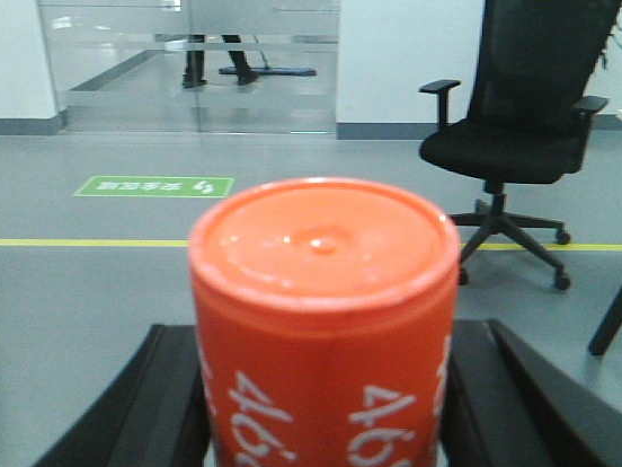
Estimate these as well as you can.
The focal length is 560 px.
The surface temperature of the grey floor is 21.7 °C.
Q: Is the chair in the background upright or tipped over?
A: The chair is standing upright.
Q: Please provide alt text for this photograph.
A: A glossy red-orange cylinder with pale printed numerals is seen close up, with a grey floor marked by a yellow line behind it.
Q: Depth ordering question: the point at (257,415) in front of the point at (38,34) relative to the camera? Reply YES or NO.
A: YES
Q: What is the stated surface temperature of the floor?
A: 21.7 °C
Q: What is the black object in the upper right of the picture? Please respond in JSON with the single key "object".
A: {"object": "office chair"}
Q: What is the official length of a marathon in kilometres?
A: 42.195 kilometres
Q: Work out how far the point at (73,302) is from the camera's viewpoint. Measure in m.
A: 1.89
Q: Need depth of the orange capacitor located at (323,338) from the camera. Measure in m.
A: 0.08
